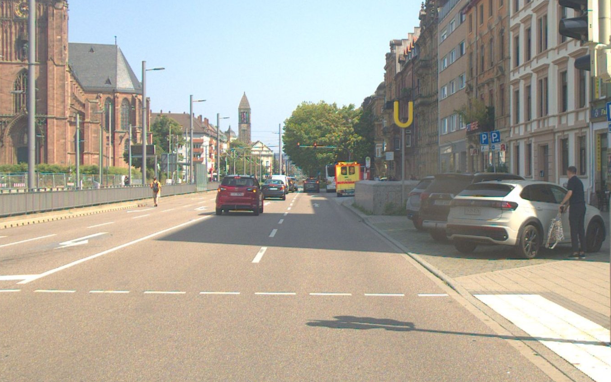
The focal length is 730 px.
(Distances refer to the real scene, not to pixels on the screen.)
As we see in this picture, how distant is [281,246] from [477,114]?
1569 inches

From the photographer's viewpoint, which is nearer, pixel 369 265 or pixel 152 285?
pixel 152 285

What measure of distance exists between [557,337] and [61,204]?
28.7 m

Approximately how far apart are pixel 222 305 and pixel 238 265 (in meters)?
4.16

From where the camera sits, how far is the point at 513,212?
13.7 meters

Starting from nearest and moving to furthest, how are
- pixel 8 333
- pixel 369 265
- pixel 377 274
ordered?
pixel 8 333, pixel 377 274, pixel 369 265

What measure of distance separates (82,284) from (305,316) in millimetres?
3745

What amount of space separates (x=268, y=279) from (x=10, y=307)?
3.63 m

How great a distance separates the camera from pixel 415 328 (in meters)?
7.42

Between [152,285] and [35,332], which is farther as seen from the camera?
[152,285]

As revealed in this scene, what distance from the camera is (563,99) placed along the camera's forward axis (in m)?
39.3

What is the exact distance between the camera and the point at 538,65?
4127 centimetres

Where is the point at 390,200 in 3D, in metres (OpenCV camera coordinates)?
(3.51, 0.37, 29.79)

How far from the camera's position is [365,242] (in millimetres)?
17326

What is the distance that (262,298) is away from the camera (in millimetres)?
9178

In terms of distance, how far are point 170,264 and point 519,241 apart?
649cm

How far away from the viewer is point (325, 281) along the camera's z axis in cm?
1052

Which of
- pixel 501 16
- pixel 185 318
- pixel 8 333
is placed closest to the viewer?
pixel 8 333

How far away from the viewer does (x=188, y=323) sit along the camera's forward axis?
752 centimetres

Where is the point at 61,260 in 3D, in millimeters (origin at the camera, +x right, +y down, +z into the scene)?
(-4227, 1154, 13146)

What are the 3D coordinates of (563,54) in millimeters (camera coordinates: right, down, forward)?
(13989, -7036, 38514)

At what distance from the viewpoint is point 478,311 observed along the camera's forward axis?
27.2 ft

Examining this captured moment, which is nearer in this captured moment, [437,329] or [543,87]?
[437,329]
